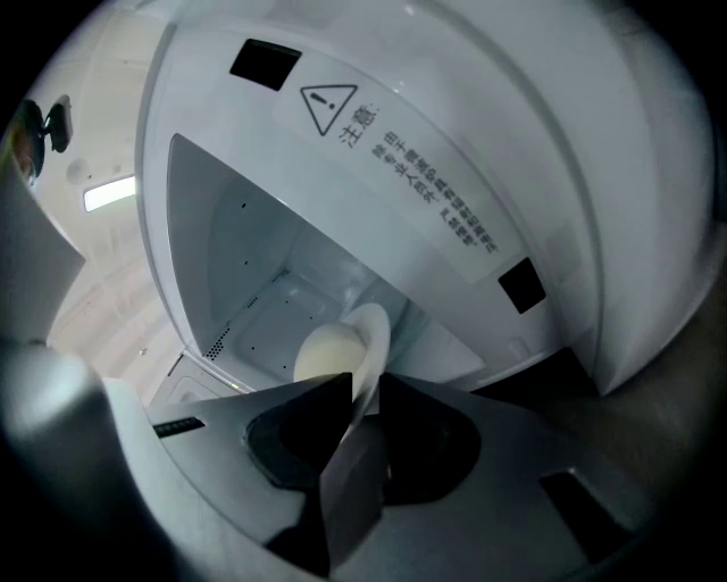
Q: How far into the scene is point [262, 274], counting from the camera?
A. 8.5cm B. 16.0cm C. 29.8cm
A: C. 29.8cm
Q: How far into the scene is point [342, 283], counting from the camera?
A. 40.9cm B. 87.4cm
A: A. 40.9cm
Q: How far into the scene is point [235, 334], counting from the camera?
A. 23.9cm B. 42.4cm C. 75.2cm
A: A. 23.9cm
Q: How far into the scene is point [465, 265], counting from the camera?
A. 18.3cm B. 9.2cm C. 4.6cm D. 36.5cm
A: C. 4.6cm
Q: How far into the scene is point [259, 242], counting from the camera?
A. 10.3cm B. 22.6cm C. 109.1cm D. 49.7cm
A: B. 22.6cm
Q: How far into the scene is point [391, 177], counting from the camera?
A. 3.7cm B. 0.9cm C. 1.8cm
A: A. 3.7cm
